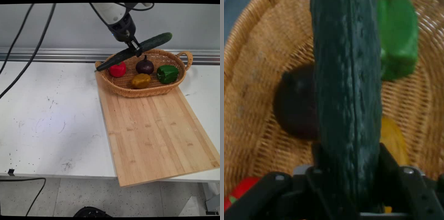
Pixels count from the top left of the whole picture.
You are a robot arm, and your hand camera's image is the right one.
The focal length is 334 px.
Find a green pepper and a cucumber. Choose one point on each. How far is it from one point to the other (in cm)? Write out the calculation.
Green pepper: pixel (400, 33), depth ≈ 32.7 cm
Cucumber: pixel (347, 78), depth ≈ 13.9 cm
Difference across the image ≈ 9.8 cm
Depth difference = 32.7 - 13.9 = 18.8 cm
Straight-line distance = sqrt(difference across the image^2 + depth difference^2) = sqrt(9.8^2 + 18.8^2) = 21.2 cm
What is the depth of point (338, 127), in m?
0.142
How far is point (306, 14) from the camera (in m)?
0.394
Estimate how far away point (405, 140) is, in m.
0.354
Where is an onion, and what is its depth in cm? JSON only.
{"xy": [296, 108], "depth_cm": 31.7}
